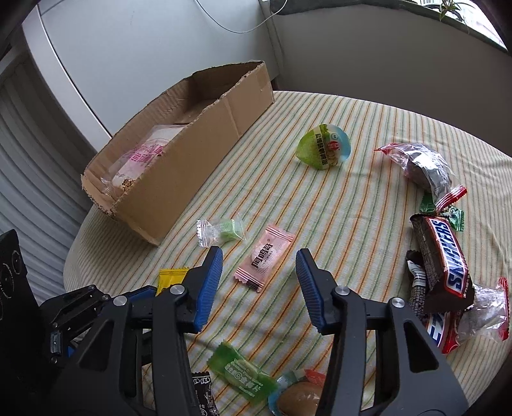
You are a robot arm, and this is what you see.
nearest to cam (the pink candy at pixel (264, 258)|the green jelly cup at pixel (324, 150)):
The pink candy
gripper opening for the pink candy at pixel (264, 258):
20 millimetres
